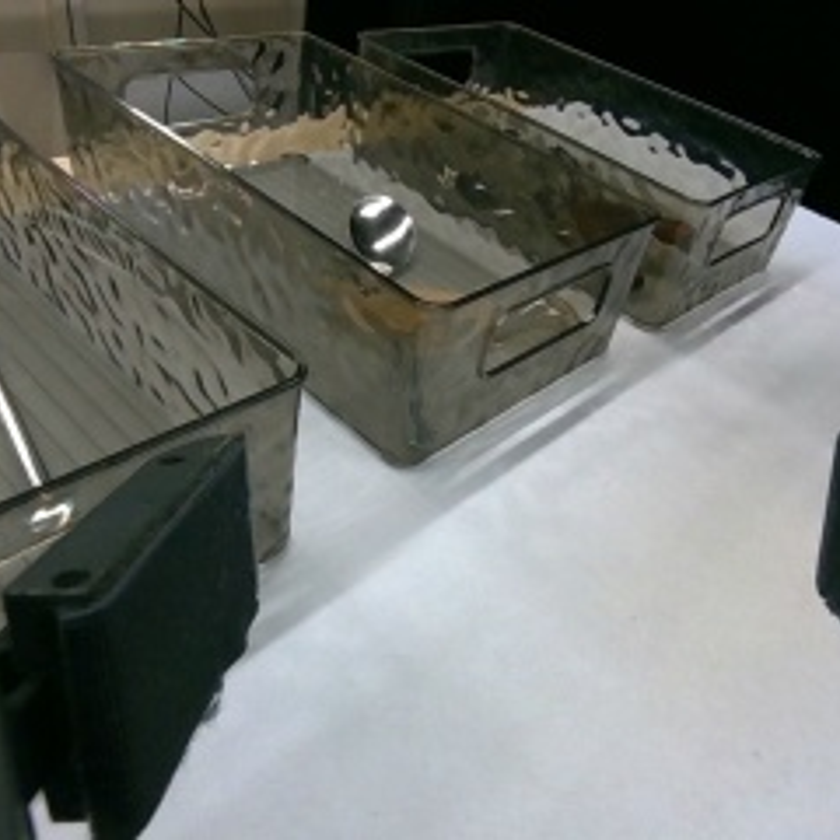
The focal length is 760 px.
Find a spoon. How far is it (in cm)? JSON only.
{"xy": [383, 232], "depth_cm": 39.6}
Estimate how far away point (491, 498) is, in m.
0.295
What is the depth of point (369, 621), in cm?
24.3
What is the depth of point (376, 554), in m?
0.264
